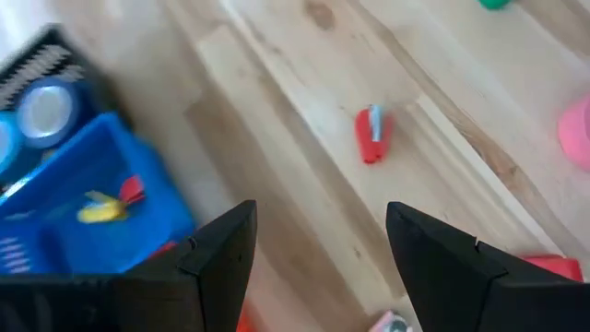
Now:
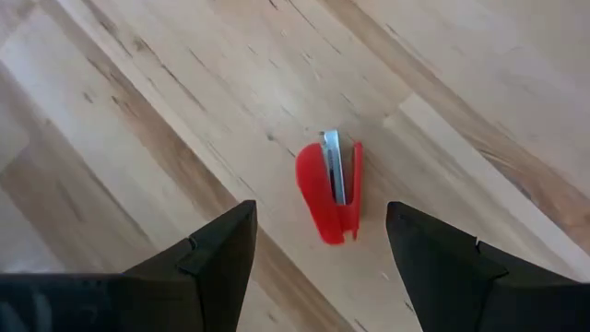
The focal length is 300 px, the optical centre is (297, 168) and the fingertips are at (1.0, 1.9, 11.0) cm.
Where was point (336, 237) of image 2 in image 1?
[370, 157]
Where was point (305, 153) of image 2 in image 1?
[359, 114]
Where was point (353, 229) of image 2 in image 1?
[381, 156]
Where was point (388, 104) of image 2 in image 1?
[410, 98]
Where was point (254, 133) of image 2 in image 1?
[332, 104]
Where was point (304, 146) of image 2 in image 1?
[359, 110]
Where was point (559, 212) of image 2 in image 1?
[495, 165]
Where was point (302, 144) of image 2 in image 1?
[358, 110]
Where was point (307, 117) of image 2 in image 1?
[363, 99]
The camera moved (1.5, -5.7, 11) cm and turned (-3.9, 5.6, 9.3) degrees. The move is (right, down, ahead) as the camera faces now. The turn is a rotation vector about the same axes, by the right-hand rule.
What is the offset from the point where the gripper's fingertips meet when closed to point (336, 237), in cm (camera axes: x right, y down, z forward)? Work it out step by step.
In image 1: (370, 157)
Lens distortion: small
With the camera's turn undone = (370, 157) rotated by (3.9, -5.6, -9.3) degrees = (336, 128)
Parallax in y = 128 − 237 = -109 px
Pixels from centre = 128 − 168 = -40 px
Depth = (focal length × move down − pixels from centre × move ahead) / parallax = (300 × (-5.7) − (-40) × 11) / (-109) = (-1710 − (-440)) / (-109) = -1270 / (-109) = 11.7 cm
Right of the camera = (x − centre x) × depth / focal length = (336 − 297) × 11.7 / 300 = 1.5 cm
Down from the camera = (y − centre y) × depth / focal length = (237 − 168) × 11.7 / 300 = 2.7 cm
From the fingertips = (right, down, depth) − fingertips = (1.5, 2.7, 11.7) − (1.0, 1.9, 11.0) = (0.5, 0.8, 0.7) cm
Between the fingers? yes
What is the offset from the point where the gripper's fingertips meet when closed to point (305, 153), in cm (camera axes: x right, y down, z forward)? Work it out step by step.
In image 1: (359, 114)
Lens distortion: small
With the camera's turn undone = (359, 114) rotated by (3.9, -5.6, -9.3) degrees = (319, 87)
Parallax in y = 87 − 153 = -66 px
Pixels from centre = 87 − 168 = -81 px
Depth = (focal length × move down − pixels from centre × move ahead) / parallax = (300 × (-5.7) − (-81) × 11) / (-66) = (-1710 − (-891)) / (-66) = -819 / (-66) = 12.4 cm
Right of the camera = (x − centre x) × depth / focal length = (305 − 297) × 12.4 / 300 = 0.3 cm
Down from the camera = (y − centre y) × depth / focal length = (153 − 168) × 12.4 / 300 = -0.6 cm
From the fingertips = (right, down, depth) − fingertips = (0.3, -0.6, 12.4) − (1.0, 1.9, 11.0) = (-0.7, -2.5, 1.4) cm
Between the fingers? no
